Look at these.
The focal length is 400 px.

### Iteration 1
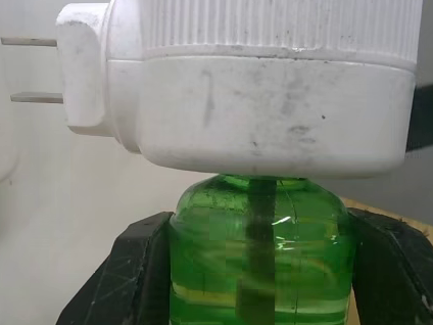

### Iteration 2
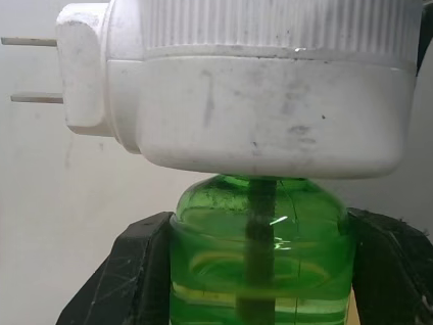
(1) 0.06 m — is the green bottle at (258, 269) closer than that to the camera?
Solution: no
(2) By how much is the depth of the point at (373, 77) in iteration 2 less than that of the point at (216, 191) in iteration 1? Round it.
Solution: 0.02 m
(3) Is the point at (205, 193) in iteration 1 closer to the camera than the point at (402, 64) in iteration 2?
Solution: no
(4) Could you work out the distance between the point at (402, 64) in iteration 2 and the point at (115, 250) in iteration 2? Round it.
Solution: ~0.06 m
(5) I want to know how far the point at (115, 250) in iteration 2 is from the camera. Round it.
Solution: ~0.08 m
